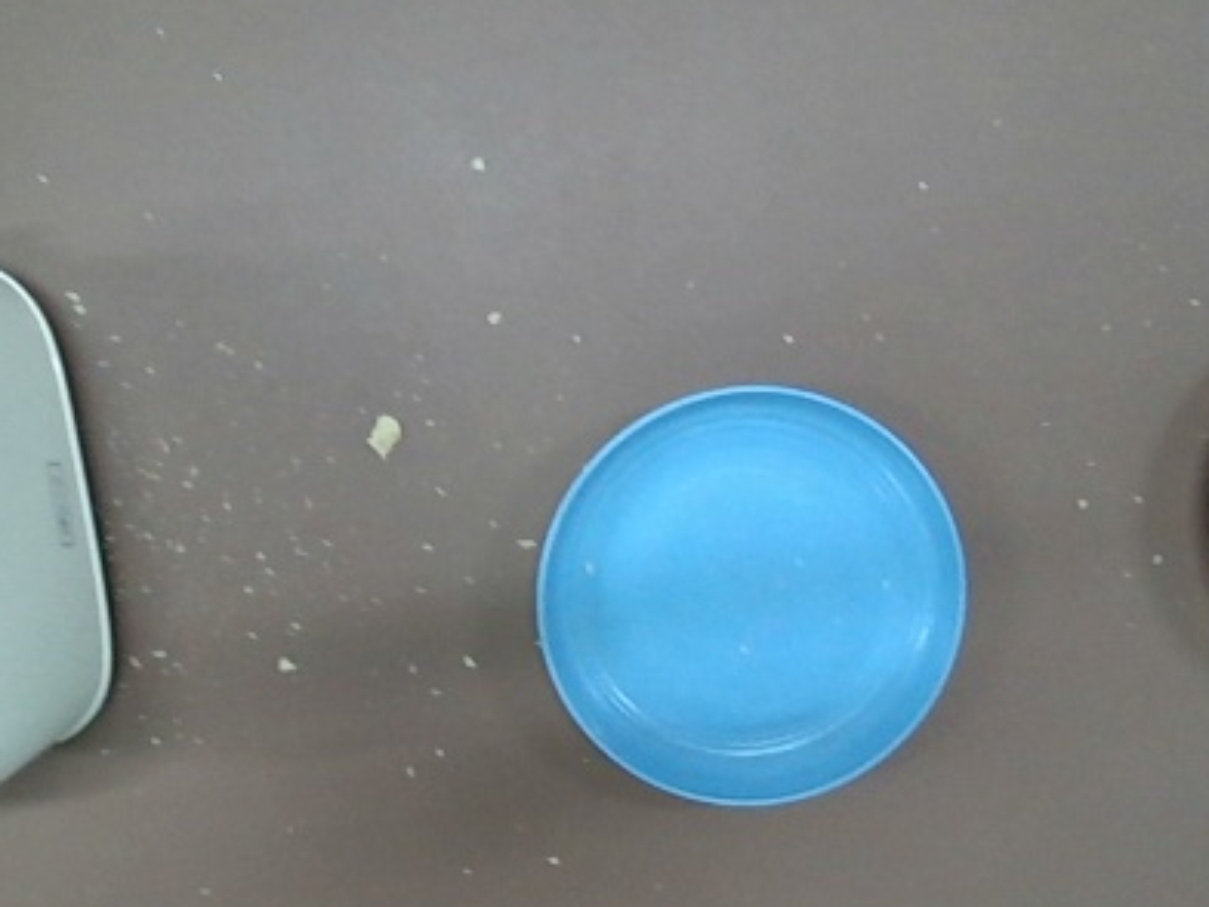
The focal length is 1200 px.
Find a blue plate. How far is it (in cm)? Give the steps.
Location: (754, 587)
Endpoints: (602, 747), (903, 446)
Span in pixels = sqrt((903 - 602)^2 + (747 - 446)^2) = 426 px
Actual span ≈ 19.8 cm
Distance = focal length * actual span / span in pixels = 1200 * 19.8 / 426 = 55.8 cm
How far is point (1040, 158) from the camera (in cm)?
54.8
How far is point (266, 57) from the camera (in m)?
0.540
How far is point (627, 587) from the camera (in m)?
0.570
